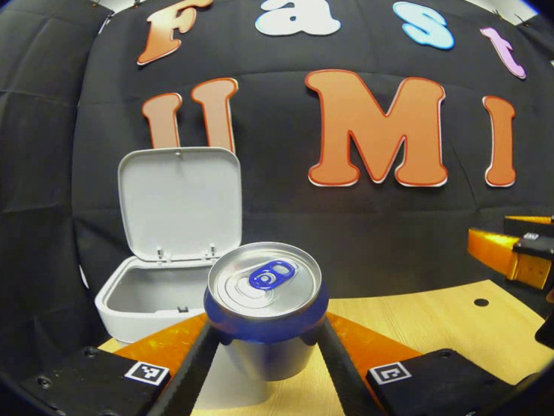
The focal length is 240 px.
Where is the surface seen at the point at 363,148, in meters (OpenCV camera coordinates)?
(0.209, -0.160, 0.532)

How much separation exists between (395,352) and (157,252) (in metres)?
0.40

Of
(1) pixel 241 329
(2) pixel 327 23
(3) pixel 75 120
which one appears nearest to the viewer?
(1) pixel 241 329

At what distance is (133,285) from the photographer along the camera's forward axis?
0.33 meters

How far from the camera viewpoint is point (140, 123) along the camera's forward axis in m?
0.62

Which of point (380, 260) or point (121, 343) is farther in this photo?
point (380, 260)

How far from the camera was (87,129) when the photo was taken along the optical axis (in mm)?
589

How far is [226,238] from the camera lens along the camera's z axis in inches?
16.61

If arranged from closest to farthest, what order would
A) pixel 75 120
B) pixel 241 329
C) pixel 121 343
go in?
1. pixel 241 329
2. pixel 121 343
3. pixel 75 120

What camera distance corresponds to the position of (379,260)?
62.3 cm

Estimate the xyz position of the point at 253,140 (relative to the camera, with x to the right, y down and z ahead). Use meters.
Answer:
(-0.060, -0.195, 0.583)

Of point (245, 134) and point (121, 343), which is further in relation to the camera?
point (245, 134)

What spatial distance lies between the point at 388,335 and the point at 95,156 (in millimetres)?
1069

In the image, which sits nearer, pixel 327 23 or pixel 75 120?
pixel 327 23

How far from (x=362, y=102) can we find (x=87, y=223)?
0.95 m

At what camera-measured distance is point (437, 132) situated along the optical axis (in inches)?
18.87

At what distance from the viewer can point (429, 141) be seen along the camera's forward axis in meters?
0.49

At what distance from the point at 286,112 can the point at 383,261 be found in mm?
526

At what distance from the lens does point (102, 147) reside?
2.010 feet

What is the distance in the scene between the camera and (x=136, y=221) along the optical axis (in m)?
0.35

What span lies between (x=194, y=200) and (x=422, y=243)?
0.60 m

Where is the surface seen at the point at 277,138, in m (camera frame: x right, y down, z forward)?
(0.003, -0.194, 0.570)

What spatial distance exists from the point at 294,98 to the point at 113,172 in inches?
23.91
